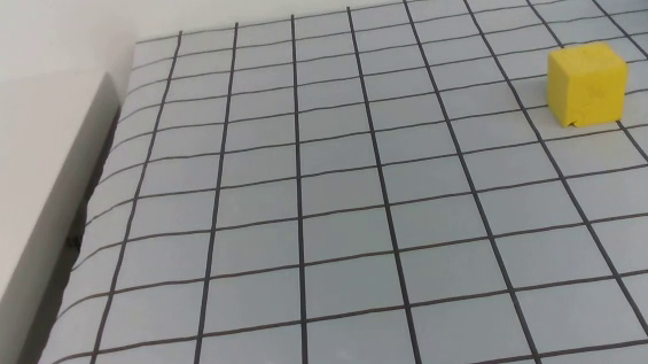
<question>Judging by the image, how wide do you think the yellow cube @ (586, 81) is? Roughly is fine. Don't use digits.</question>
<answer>Two inches</answer>
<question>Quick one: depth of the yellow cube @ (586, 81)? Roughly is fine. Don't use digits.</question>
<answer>Sixteen inches</answer>
